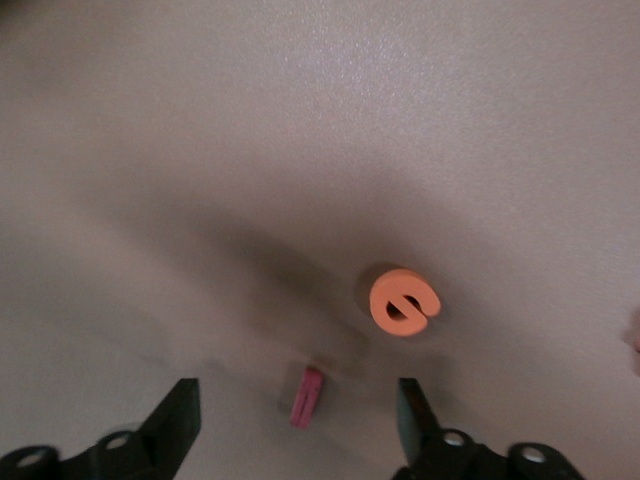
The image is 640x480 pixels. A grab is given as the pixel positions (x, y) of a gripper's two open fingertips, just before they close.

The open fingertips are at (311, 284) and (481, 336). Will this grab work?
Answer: Yes

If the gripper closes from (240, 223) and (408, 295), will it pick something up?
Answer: No

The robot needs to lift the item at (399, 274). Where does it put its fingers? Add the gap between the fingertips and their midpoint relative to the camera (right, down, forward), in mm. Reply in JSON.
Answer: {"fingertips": [[345, 317], [460, 279]], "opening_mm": 48, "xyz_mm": [32, 22, 156]}

